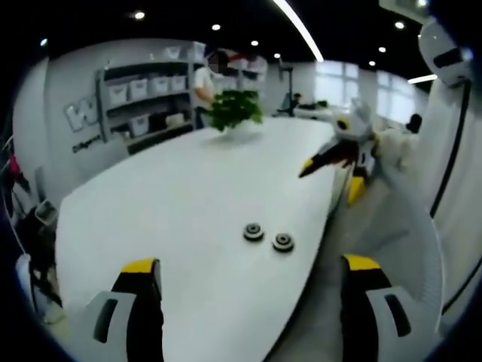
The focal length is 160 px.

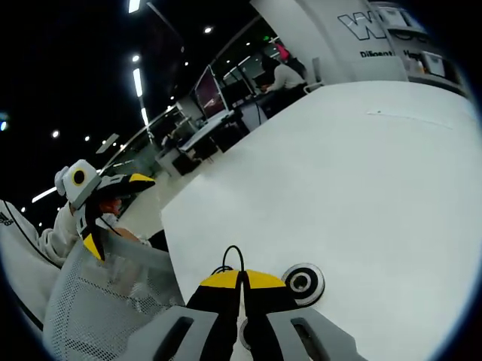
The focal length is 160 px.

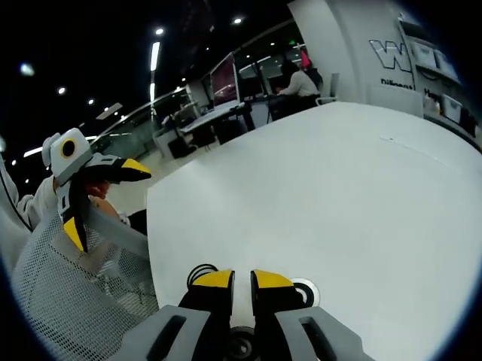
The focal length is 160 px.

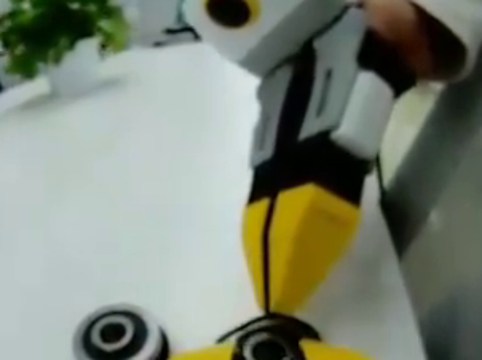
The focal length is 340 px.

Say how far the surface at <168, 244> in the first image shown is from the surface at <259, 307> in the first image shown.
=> 23.3 centimetres
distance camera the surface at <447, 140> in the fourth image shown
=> 20.7 centimetres
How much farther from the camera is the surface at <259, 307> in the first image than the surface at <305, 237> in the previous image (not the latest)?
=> 2.9 centimetres
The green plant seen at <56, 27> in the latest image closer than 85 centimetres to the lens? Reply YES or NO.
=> YES
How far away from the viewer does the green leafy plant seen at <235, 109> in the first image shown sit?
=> 83.3 centimetres
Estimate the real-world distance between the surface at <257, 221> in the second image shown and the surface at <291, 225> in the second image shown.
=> 5.6 centimetres
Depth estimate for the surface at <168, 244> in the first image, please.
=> 31.0 centimetres
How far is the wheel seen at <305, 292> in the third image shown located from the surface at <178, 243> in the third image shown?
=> 19.0 centimetres
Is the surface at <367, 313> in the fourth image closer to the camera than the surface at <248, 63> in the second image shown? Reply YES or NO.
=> YES
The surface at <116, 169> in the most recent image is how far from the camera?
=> 32.6 centimetres
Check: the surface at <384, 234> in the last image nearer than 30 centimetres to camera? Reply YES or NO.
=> YES
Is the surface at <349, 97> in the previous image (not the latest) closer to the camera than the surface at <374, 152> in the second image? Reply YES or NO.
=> NO
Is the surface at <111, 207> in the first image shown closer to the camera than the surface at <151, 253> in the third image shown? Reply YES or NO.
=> NO
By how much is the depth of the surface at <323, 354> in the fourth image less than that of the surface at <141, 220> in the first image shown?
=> 27.6 centimetres
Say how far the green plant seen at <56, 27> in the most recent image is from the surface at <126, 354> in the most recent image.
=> 73.7 centimetres
